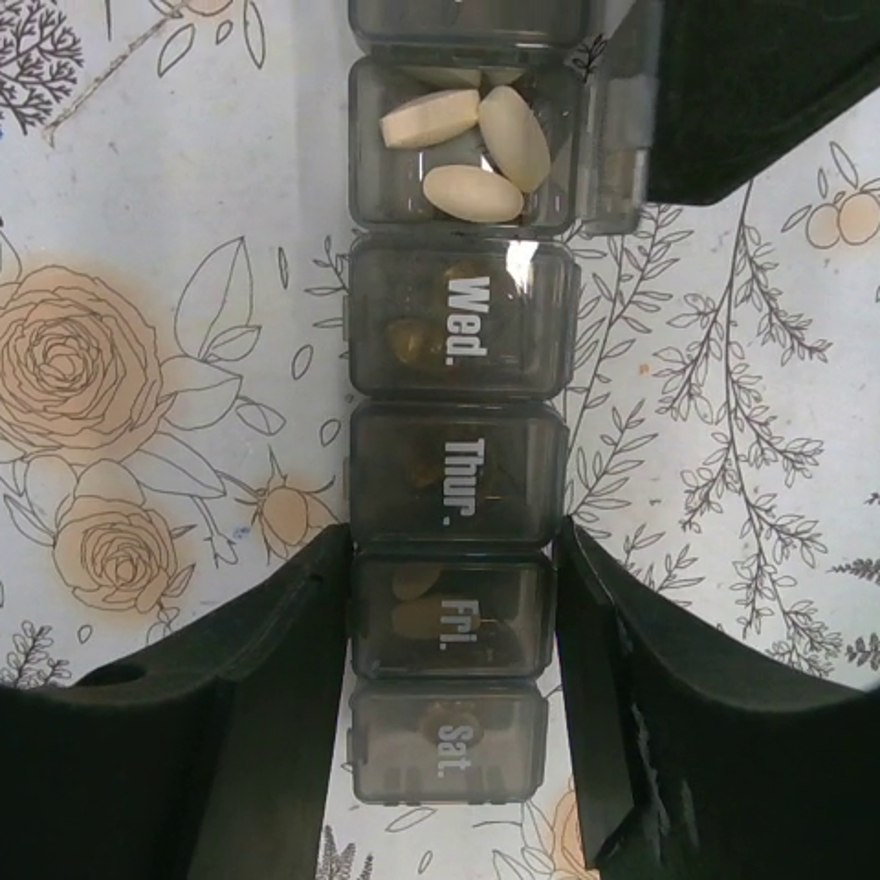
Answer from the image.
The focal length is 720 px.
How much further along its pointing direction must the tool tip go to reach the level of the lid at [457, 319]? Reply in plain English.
In the gripper's forward direction, the gap from the tips to the lid at [457, 319] measures 0.015 metres.

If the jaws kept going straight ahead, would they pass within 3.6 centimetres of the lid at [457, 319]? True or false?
False

